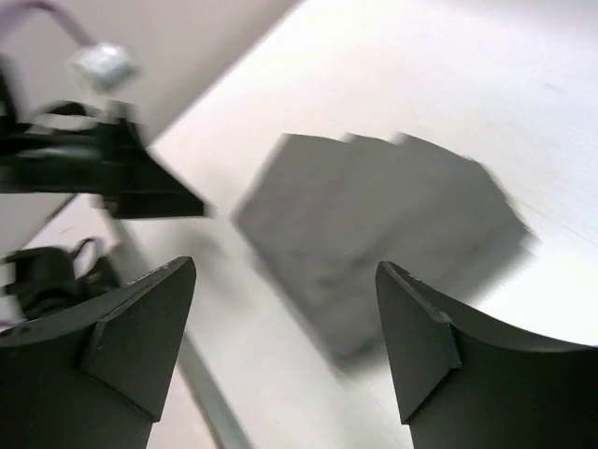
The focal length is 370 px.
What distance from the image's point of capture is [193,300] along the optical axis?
506 millimetres

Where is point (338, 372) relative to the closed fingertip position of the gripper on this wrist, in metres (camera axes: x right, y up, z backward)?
(0.048, -0.134, -0.236)

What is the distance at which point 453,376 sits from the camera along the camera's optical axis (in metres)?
0.081

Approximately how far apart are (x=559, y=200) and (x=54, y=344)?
442 millimetres

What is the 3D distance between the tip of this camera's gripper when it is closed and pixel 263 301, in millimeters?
323

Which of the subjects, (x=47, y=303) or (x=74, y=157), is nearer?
(x=74, y=157)

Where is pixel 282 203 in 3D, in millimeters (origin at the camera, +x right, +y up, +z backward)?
(-23, 37, -516)

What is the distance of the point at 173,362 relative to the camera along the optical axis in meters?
0.133

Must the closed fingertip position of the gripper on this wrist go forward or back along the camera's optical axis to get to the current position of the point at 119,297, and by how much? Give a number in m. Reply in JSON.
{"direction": "back", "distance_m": 0.048}

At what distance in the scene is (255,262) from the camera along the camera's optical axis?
0.493 metres

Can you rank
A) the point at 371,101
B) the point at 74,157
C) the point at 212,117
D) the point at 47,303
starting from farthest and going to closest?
the point at 212,117 → the point at 371,101 → the point at 47,303 → the point at 74,157

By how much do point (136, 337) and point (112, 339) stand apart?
0.014m

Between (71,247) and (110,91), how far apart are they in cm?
42.3

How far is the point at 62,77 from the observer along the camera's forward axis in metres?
0.608

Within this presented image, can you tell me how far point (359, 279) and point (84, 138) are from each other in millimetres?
312

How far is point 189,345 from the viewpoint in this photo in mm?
476

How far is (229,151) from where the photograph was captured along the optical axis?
0.619m

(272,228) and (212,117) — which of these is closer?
(272,228)

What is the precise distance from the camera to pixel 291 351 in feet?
1.370

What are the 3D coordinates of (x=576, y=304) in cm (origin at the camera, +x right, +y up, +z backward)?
(25.2, -6.7, -32.8)

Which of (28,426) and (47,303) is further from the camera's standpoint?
(47,303)

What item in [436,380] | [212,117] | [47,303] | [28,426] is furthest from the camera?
[212,117]

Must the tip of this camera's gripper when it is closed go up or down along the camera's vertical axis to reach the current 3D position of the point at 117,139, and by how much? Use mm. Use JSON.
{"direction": "up", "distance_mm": 99}

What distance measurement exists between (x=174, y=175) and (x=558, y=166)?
1.324ft

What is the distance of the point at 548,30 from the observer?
474mm

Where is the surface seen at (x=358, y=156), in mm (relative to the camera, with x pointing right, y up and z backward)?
(80, 99, -496)

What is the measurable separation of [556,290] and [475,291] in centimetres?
7.0
